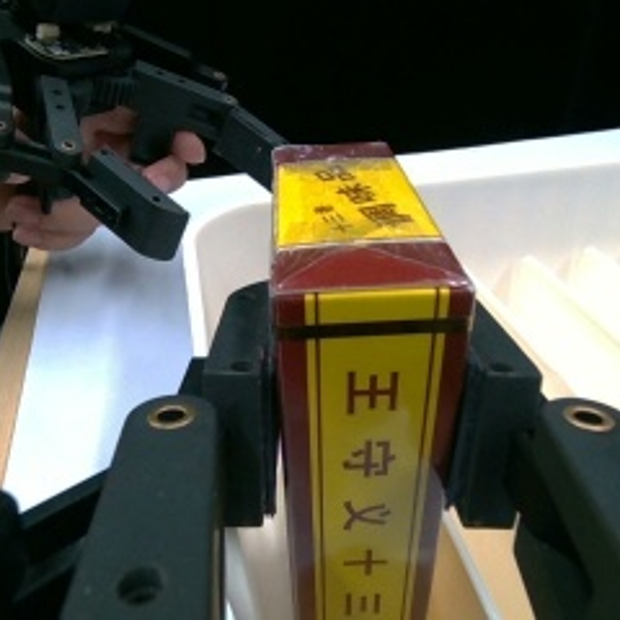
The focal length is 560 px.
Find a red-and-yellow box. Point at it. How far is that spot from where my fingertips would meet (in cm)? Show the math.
Where the fingertips would meet: at (343, 342), depth ≈ 11.2 cm
Red-and-yellow box: at (370, 282), depth ≈ 7.0 cm
Forward = object depth - fingertip depth = 7.0 - 11.2 = -4.2 cm
Right of the fingertips ≈ 0.0 cm
Down from the fingertips ≈ -1.0 cm
Total distance = √(forward² + right² + down²) = √((-4.2)² + 0.0² + (-1.0)²) = 4.3 cm
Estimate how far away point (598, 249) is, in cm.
20.7
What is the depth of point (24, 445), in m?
0.21
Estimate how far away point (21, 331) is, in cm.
28.9
